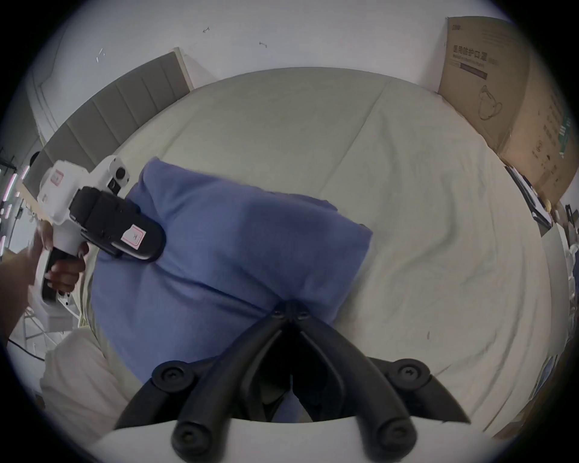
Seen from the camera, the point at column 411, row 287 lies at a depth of 10cm.
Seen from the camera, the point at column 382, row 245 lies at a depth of 12cm.
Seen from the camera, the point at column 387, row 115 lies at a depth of 23cm.
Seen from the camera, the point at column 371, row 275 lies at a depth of 11cm.
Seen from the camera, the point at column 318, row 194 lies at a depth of 15cm.
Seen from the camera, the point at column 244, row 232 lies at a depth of 13cm.
